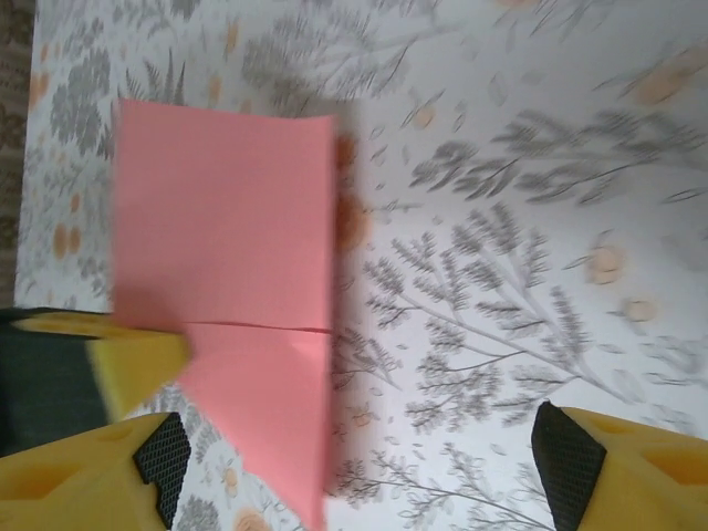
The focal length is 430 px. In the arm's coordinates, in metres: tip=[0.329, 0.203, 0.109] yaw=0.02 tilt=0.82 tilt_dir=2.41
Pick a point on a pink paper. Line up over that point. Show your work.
Pink paper: pixel (259, 381)
Spot straight below the gripper: (514, 368)
Error right in the image: about -0.107 m
Error up in the image: about -0.010 m
Image right, in the arm's axes = (cos(yaw), sin(yaw)) = (cos(0.02), sin(0.02)) = (1.000, 0.020)
Image up, in the arm's axes = (-sin(yaw), cos(yaw)) = (-0.020, 1.000)
Move = error right * image right + error up * image up = -0.107 * (1.000, 0.020) + (-0.010) * (-0.020, 1.000) = (-0.107, -0.012) m
Target = tip + move = (0.329, 0.203) + (-0.107, -0.012) = (0.222, 0.191) m
Distance to move = sqrt((-0.107)^2 + (-0.012)^2) = 0.108 m
Lined up before moving (within 0.02 m)? 0.108 >= 0.02, so no
